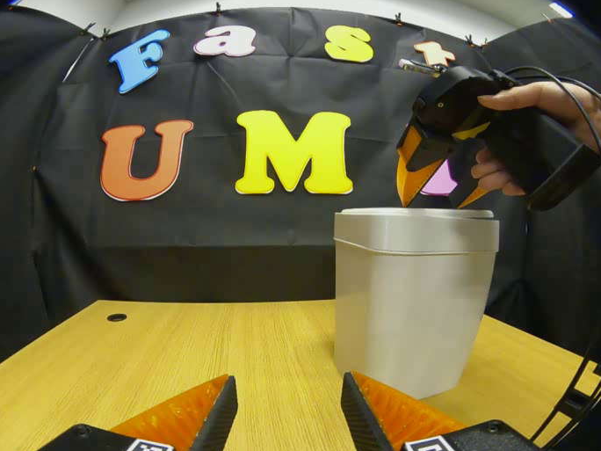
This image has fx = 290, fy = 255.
Input: For this image, determine the depth of the light wood-grain bench at (189, 361). (Unit: mm) Reply in plain English.
Output: The range from the camera to the light wood-grain bench at (189, 361) is 378 millimeters.
Input: Please determine how far apart the surface at (474, 112) and the surface at (343, 262) are. (Unit: mm) Reply in plain English.
Output: The direct distance between the surface at (474, 112) and the surface at (343, 262) works out to 267 millimeters.
Input: checking depth order, the white plastic desktop garbage bin at (414, 306) or the surface at (174, 375) nearer the camera? Reply in plain English.
Output: Of the white plastic desktop garbage bin at (414, 306) and the surface at (174, 375), the shallower in depth is the white plastic desktop garbage bin at (414, 306).
Input: Say the depth of the surface at (483, 157). (Unit: mm) Reply in plain English.
Output: The distance from the camera to the surface at (483, 157) is 244 millimeters.
Input: quick q: the surface at (464, 379) under 780 millimeters from the cam?
Output: Yes.
Input: depth from camera for the surface at (323, 83)
(Unit: mm) Reply in plain English.
Output: The camera sees the surface at (323, 83) at a depth of 812 millimeters.
Input: Could you tell me how far apart the light wood-grain bench at (189, 361) and the white plastic desktop garbage bin at (414, 306) really are, in mm? Reply in plain English.
Output: The straight-line distance between the light wood-grain bench at (189, 361) and the white plastic desktop garbage bin at (414, 306) is 356 millimeters.
